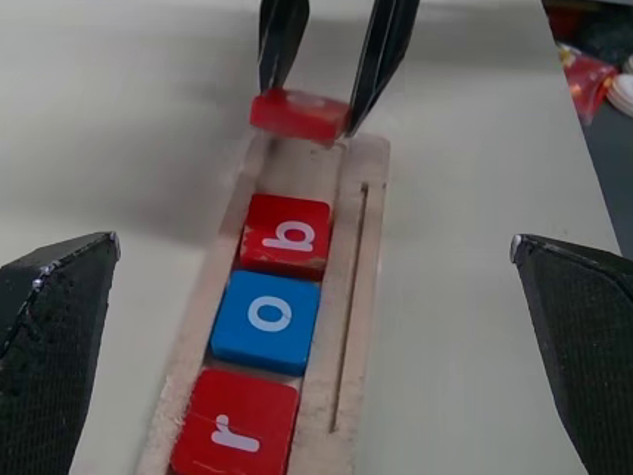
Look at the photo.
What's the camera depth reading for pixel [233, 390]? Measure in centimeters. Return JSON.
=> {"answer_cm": 17.5}
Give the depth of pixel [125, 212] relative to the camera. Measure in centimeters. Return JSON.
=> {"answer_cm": 22.4}
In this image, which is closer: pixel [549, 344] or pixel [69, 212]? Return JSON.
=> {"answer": "pixel [549, 344]"}
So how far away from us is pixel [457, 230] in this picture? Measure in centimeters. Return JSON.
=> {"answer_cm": 23.7}
